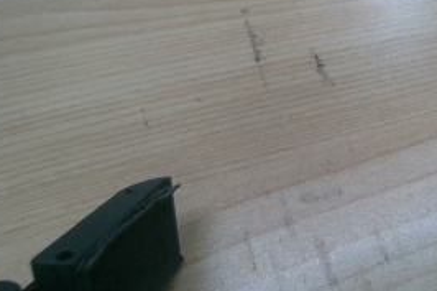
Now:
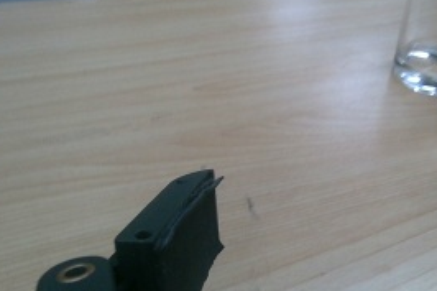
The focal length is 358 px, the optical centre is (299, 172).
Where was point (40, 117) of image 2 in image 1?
out of view
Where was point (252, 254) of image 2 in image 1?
[326, 136]
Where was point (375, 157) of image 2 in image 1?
out of view
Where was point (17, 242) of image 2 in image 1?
out of view
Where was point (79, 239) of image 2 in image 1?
[67, 112]
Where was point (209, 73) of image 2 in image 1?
out of view
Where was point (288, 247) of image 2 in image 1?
[383, 127]
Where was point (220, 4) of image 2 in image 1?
out of view
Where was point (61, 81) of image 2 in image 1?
out of view
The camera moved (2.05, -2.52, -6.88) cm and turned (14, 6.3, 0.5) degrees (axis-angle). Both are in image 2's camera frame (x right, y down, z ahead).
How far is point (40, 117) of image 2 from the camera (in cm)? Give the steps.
In image 1: out of view, so can't triangulate
Depth ≈ 23.8 cm
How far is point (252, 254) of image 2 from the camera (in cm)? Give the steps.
In image 1: (326, 136)
Lens distortion: small
Without the rotation = (326, 136) rotated by (-14, -6.3, -0.5) degrees = (286, 224)
Shift in x = 286 - 252 = 34 px
Pixels from centre = 286 - 299 = -13 px
Depth = (focal length × move right - pixels from centre × move ahead) / shift = (358 × 2.05 - (-13) × (-6.88)) / 34 = (733.9 - 89.44) / 34 = 644.46 / 34 = 19.0 cm
